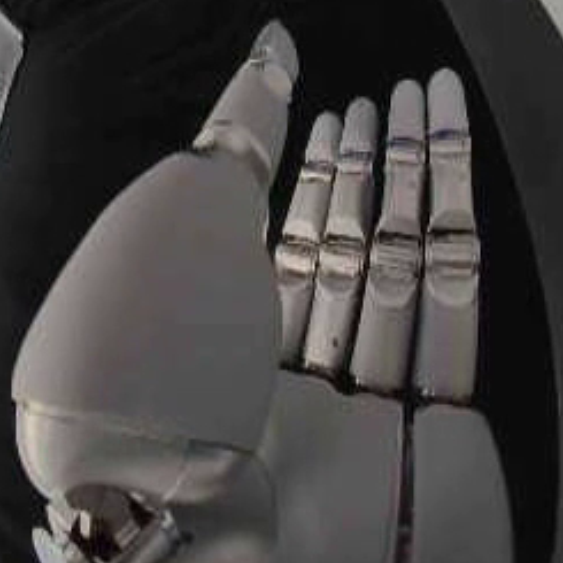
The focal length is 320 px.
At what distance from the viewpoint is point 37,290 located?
2.648ft

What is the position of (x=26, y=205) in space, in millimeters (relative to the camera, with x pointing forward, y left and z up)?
(902, 950, 178)

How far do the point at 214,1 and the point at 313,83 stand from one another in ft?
1.423

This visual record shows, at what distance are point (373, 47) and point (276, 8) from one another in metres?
0.282

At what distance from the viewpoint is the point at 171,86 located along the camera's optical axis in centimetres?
74.6

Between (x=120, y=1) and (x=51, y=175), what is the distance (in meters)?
0.647

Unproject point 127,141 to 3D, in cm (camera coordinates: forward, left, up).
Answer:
(76.7, 43.4, 30.5)

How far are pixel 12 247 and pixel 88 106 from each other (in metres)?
0.531

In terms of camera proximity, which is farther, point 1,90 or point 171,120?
point 1,90

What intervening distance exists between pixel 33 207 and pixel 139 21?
67.9cm

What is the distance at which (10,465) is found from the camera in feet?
2.518

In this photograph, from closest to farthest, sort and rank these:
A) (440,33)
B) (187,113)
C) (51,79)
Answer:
(440,33)
(187,113)
(51,79)

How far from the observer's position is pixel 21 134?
1.018 meters

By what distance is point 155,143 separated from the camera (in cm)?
73.4

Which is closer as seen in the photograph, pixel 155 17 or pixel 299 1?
pixel 299 1

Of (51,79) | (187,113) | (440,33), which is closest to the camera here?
(440,33)

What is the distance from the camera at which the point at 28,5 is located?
1068 mm

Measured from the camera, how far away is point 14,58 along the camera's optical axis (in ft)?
3.878

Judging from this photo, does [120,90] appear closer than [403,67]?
No

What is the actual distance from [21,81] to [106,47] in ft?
2.578

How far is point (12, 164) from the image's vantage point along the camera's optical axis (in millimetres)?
1002

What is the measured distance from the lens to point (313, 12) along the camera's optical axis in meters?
0.634

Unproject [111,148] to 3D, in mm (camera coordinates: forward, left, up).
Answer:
(787, 499, 298)
